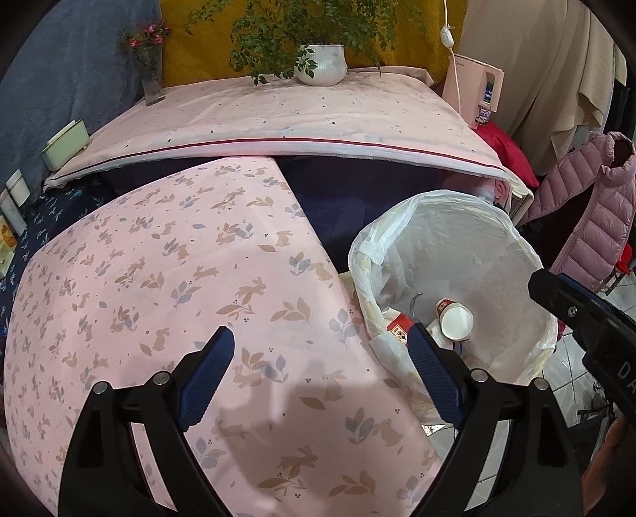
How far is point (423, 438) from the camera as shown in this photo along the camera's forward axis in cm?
13.7

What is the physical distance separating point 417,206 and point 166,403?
27.8 cm

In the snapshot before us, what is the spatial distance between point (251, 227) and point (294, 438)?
218 mm

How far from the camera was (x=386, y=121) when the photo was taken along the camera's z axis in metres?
0.406

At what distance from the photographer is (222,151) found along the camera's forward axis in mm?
376

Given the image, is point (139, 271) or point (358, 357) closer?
point (358, 357)

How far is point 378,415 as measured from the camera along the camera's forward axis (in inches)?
5.90

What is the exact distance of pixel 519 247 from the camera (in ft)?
0.792

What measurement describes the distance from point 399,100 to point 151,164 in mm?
624

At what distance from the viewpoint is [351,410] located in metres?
0.154

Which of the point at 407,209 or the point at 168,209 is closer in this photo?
the point at 407,209

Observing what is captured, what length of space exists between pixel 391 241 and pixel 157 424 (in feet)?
0.799

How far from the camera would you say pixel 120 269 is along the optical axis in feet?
0.769

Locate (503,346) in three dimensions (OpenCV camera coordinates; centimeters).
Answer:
(24.6, 11.8, 24.2)

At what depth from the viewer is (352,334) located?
0.631 ft

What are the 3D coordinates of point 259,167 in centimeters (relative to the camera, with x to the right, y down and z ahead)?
(-9.4, -14.3, 36.0)

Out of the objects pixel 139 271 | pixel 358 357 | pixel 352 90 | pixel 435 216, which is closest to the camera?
pixel 358 357

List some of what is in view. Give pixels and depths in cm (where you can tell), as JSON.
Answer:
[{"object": "pink rabbit-print cloth", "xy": [179, 286], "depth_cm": 22.2}, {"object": "white plastic bag", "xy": [489, 239], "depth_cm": 27.9}, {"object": "flower vase", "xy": [153, 76]}, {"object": "pale pink cloth", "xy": [302, 115], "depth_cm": 41.4}, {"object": "potted plant", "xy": [320, 64], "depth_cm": 53.1}]
